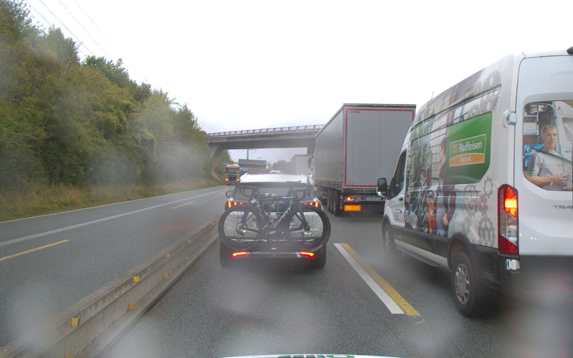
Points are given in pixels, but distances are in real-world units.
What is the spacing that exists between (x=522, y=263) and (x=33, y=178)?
85.4 ft

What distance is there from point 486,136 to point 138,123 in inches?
1779

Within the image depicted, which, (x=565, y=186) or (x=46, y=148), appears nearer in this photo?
(x=565, y=186)

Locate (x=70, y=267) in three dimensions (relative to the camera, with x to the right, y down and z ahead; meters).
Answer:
(-3.66, 1.45, 7.99)

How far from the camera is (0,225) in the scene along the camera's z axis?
46.6 ft

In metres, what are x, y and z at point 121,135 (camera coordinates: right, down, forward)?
(-14.66, -3.30, 41.56)

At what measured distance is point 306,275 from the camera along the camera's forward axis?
22.8ft

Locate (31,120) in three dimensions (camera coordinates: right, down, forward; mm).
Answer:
(-14472, -2935, 26840)

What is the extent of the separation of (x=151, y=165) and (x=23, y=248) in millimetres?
35408

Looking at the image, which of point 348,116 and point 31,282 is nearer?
point 31,282

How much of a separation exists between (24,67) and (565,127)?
31.7m

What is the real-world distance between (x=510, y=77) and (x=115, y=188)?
32.7 metres

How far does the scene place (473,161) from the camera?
17.6 feet

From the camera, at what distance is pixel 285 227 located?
6996 mm

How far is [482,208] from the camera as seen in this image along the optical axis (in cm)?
512

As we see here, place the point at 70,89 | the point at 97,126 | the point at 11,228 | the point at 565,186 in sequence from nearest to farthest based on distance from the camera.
the point at 565,186 < the point at 11,228 < the point at 70,89 < the point at 97,126

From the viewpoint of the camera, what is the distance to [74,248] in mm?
10123

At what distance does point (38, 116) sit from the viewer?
27751 mm

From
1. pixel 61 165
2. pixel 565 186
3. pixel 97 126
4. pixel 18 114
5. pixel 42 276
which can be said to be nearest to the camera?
pixel 565 186

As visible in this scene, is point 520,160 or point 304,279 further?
point 304,279

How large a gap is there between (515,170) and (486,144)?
0.60 metres

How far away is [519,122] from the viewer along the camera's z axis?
4475mm

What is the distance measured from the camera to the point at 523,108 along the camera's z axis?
4.50 meters
